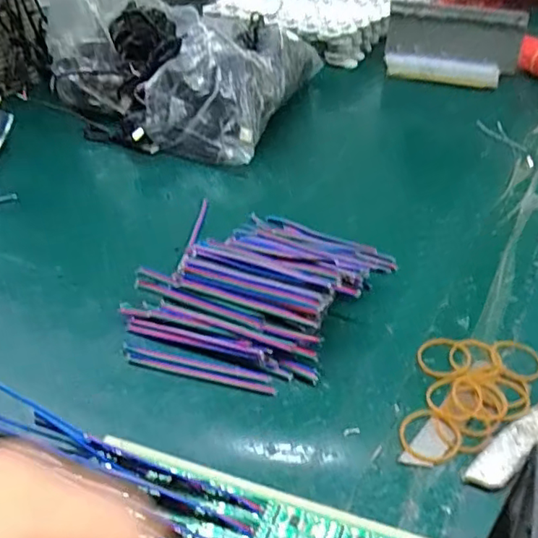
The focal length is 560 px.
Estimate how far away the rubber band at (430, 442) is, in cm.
31.4
